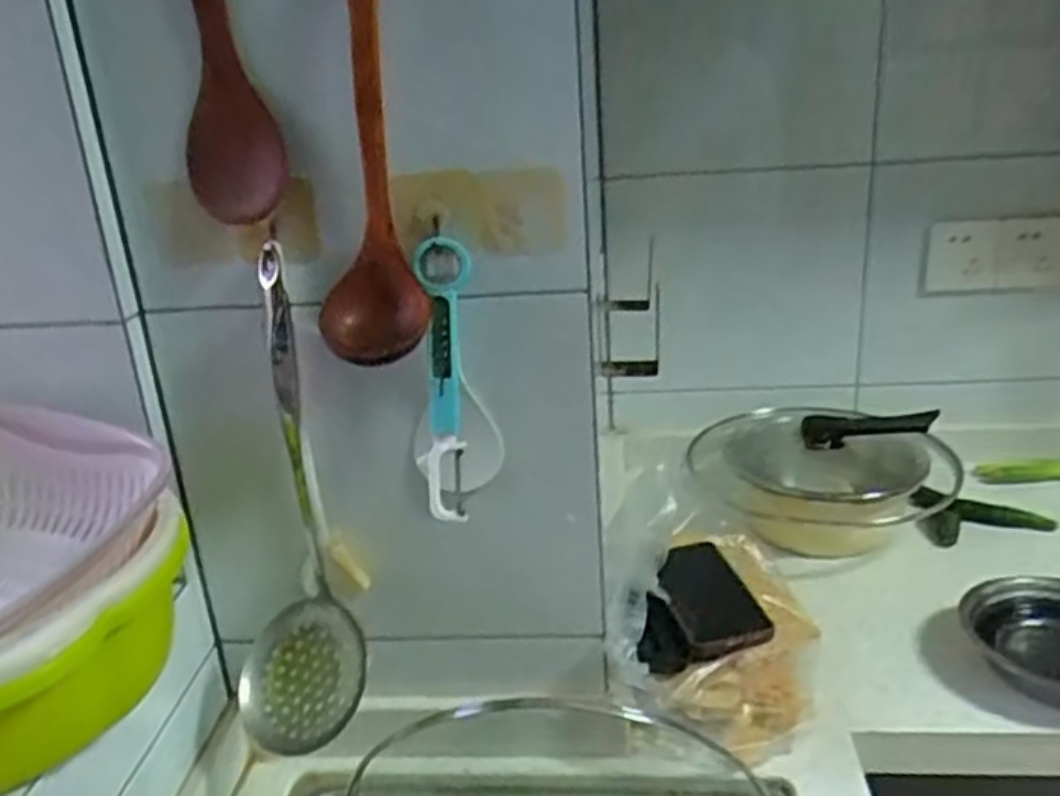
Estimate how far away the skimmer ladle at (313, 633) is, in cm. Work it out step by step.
Edge pixels: (277, 242), (255, 747)
Physical size ≈ 36.6 cm
Apparent size = √((277 - 255)² + (747 - 242)²) = 505 px
Focal length ≈ 900 px
Depth = focal length × physical size / apparent size = 900 × 36.6 / 505 = 65.2 cm
